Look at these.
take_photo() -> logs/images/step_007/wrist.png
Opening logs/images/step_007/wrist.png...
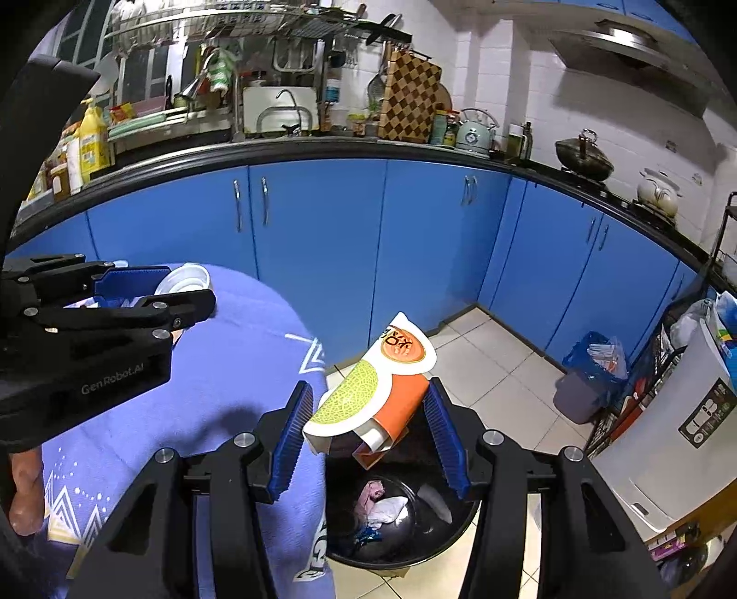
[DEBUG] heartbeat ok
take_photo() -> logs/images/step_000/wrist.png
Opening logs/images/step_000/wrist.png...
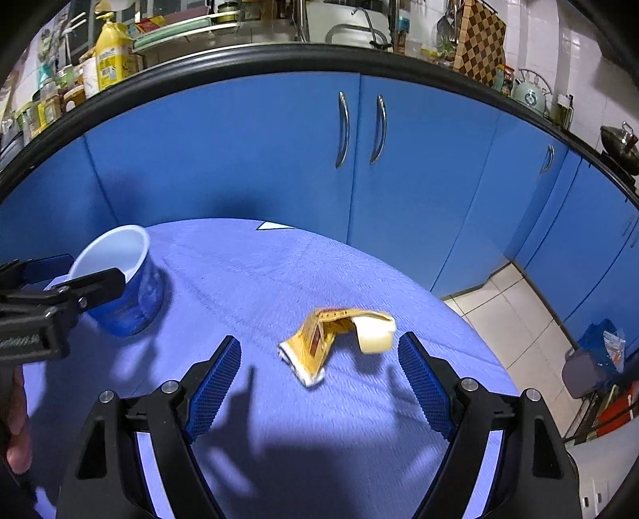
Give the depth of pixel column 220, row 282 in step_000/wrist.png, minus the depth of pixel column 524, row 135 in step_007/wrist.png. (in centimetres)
-98.5
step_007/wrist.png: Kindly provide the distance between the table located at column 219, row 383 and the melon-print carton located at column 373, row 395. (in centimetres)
20.5
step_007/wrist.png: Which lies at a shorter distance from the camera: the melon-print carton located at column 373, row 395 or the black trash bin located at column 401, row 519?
melon-print carton
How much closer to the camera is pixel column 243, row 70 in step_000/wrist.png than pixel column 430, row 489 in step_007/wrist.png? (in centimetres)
18.7
